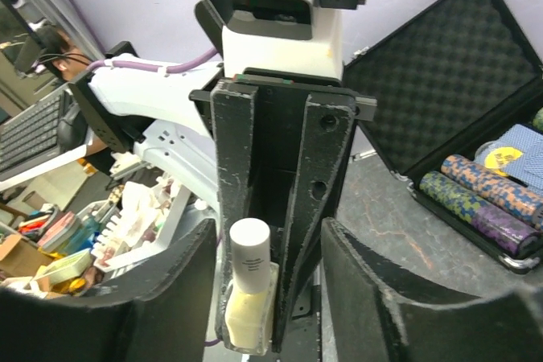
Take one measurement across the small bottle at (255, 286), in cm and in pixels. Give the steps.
True span ≈ 2.0 cm
Edges: (229, 285), (275, 287)
Span in the image = sqrt((275 - 229)^2 + (287 - 285)^2) = 46 px
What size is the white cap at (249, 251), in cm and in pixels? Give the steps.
True span ≈ 3.2 cm
Edges: (249, 218), (249, 293)
Span in the image = 293 - 218 = 75 px
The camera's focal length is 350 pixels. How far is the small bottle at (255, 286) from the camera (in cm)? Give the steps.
Depth = focal length * true span / span in the image = 350 * 2.0 / 46 = 15.2 cm
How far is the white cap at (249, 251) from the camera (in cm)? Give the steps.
Depth = focal length * true span / span in the image = 350 * 3.2 / 75 = 14.9 cm
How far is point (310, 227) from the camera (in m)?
0.167
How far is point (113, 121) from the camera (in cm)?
44.1
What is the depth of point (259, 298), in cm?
14.9
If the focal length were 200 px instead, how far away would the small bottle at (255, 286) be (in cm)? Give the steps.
Depth = focal length * true span / span in the image = 200 * 2.0 / 46 = 8.7 cm
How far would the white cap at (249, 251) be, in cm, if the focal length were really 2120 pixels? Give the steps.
Depth = focal length * true span / span in the image = 2120 * 3.2 / 75 = 90.5 cm
